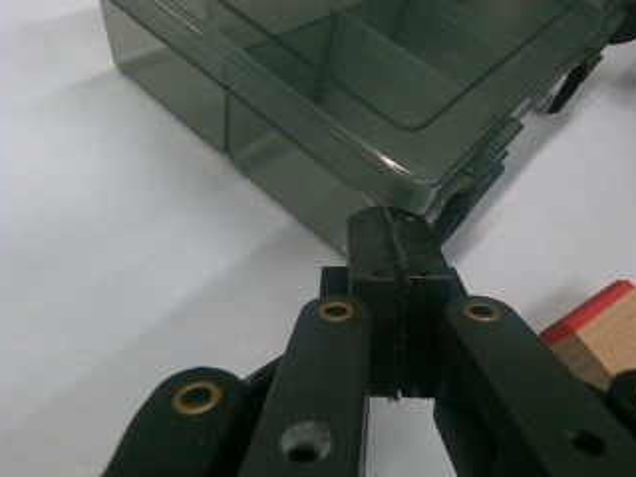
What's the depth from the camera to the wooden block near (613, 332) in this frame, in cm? Somewhere near 12.2cm.
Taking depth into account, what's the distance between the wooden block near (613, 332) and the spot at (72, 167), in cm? That's roughly 17.1cm.
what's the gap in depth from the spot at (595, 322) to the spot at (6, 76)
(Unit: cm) The spot at (6, 76) is 3.1cm farther back.
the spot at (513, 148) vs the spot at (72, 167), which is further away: It's the spot at (513, 148).
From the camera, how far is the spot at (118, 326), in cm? I'd estimate 11.2cm.
